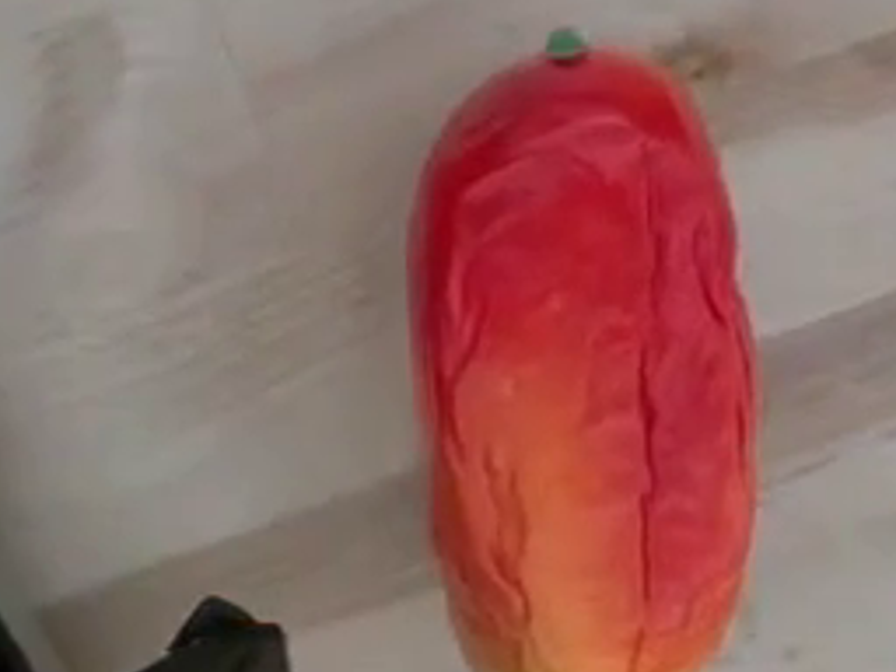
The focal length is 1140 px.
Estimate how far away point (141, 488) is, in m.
0.220
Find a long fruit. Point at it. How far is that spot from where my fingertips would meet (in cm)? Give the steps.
Where the fingertips would meet: at (660, 647), depth: about 11.0 cm
Long fruit: at (589, 379), depth: about 16.9 cm
Forward = object depth - fingertip depth = 16.9 - 11.0 = 5.9 cm
Right of the fingertips: about -0.5 cm
Down from the fingertips: about -2.9 cm
Straight-line distance = sqrt(forward^2 + right^2 + down^2) = sqrt(5.9^2 + (-0.5)^2 + (-2.9)^2) = 6.6 cm
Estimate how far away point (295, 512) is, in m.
0.226
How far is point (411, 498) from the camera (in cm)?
22.8
